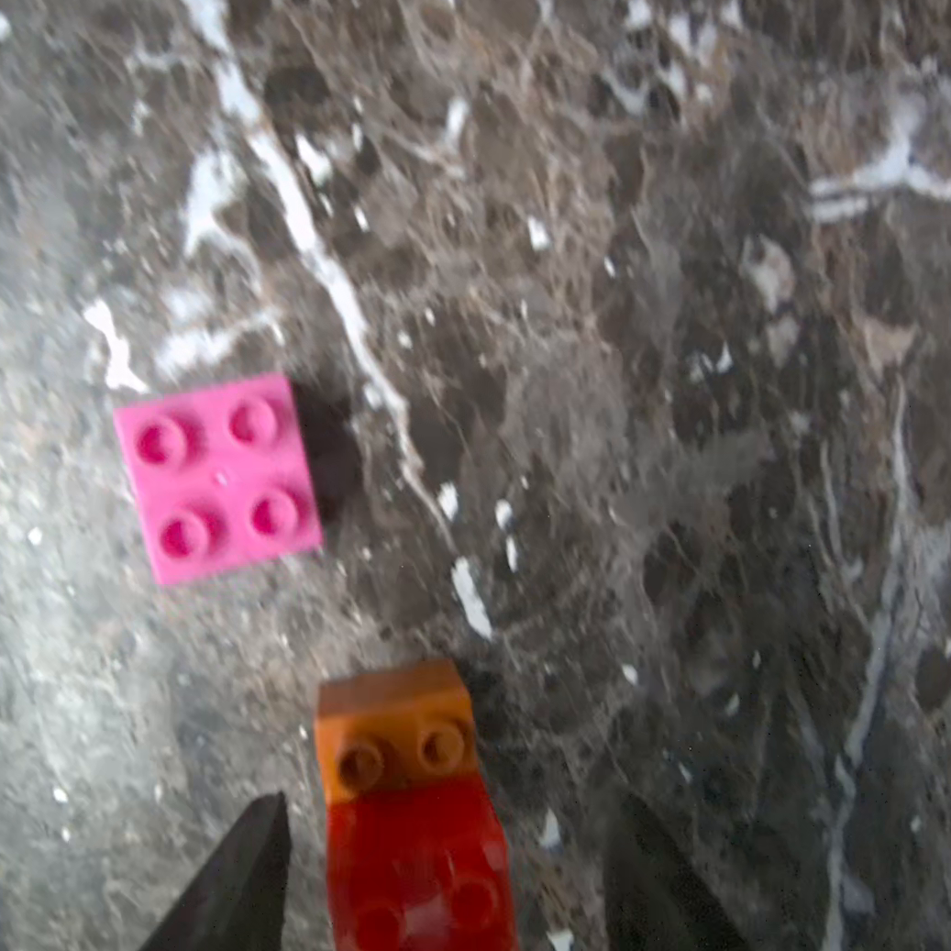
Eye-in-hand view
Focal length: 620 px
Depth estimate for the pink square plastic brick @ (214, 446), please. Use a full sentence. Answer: From the viewpoint of this photo, the pink square plastic brick @ (214, 446) is 11.5 cm away.
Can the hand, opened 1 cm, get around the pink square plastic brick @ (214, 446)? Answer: Nope.
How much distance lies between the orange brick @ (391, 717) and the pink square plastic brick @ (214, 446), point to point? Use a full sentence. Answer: In the real scene, the orange brick @ (391, 717) and the pink square plastic brick @ (214, 446) are separated by 6.0 cm, point to point.
